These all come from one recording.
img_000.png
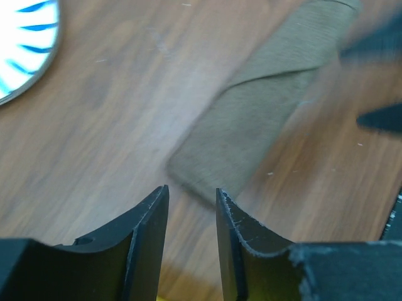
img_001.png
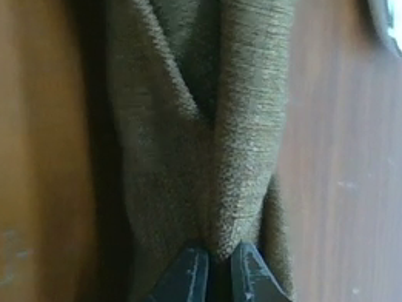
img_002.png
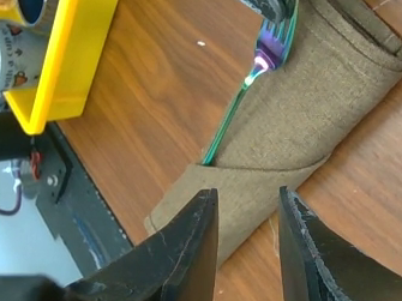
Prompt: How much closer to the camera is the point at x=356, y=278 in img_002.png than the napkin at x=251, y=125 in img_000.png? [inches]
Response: 6.9

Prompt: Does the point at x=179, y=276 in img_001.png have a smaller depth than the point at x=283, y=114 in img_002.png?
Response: yep

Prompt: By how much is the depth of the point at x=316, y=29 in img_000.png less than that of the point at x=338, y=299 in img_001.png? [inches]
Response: 4.7

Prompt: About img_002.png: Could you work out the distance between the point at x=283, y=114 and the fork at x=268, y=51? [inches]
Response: 1.7

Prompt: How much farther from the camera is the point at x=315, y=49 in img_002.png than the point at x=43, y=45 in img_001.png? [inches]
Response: 4.8

